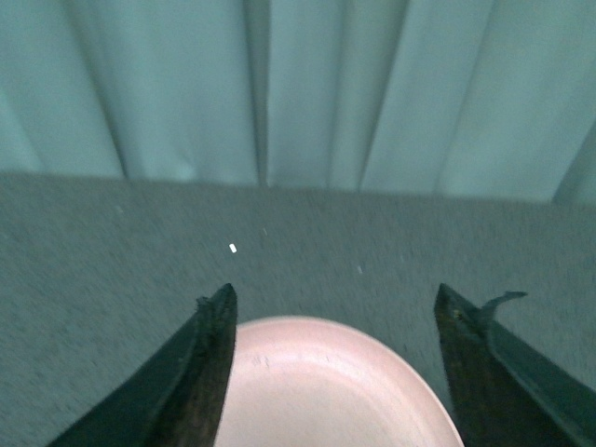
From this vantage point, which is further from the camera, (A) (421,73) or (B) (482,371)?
(A) (421,73)

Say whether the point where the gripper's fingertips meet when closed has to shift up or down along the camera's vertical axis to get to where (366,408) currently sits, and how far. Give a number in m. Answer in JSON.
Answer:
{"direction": "down", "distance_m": 0.118}

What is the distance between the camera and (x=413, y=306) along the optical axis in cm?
36.9

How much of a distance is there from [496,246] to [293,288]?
260 millimetres

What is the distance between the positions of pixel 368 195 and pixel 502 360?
450mm

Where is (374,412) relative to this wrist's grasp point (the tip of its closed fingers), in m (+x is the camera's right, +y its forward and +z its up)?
(0.048, 0.177, -0.120)

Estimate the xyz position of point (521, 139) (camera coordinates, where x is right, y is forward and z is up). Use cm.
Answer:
(26.9, 44.3, 10.8)

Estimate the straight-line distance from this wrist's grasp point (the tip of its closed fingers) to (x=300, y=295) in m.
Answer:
0.27

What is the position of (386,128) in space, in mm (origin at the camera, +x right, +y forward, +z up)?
(103, 429, 117)

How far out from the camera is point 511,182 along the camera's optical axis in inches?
19.14

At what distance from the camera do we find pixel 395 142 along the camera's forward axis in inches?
17.48

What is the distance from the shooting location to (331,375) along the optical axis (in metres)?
0.30

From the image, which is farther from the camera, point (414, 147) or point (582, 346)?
point (414, 147)

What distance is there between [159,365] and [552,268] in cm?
48.1

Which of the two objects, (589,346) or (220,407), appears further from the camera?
(589,346)

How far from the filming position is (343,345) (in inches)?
11.99

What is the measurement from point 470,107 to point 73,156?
1.659 feet

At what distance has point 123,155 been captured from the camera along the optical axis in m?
0.50

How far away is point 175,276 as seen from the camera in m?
0.38

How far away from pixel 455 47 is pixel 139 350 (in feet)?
1.35

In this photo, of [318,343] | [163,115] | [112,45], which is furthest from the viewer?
[163,115]

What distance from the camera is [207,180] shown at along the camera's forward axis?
1.672ft

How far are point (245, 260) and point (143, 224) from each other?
13.6cm

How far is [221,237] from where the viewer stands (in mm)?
431

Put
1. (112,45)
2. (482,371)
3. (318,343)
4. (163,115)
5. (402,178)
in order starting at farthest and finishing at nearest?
(402,178)
(163,115)
(112,45)
(318,343)
(482,371)

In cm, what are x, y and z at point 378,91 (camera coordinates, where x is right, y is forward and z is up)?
(9.1, 41.5, 15.4)

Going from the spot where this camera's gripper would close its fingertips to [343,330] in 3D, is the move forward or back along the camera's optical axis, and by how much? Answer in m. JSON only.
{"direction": "forward", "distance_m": 0.205}
